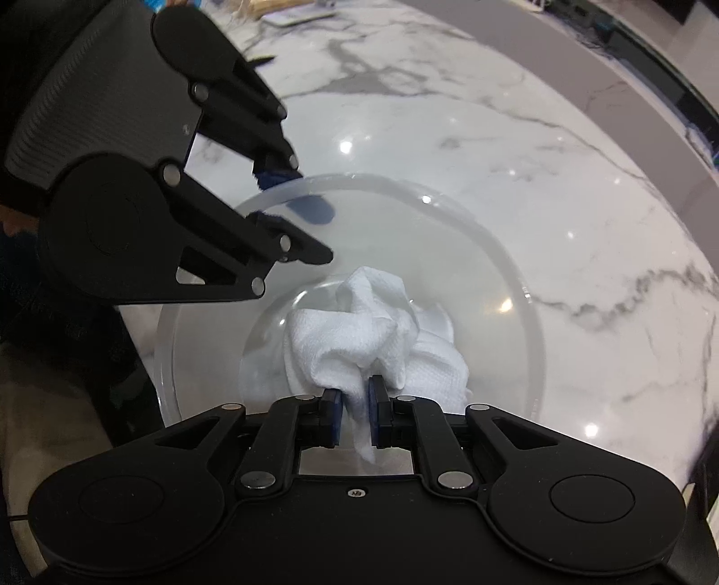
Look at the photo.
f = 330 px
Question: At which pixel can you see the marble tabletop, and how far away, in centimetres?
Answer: [517, 135], 28.4cm

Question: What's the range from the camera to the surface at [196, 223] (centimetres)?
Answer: 10.4

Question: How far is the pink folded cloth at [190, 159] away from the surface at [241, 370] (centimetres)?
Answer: pink folded cloth not found

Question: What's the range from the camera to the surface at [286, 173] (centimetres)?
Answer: 14.5

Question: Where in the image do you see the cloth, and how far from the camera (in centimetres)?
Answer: [373, 342], 12.5cm

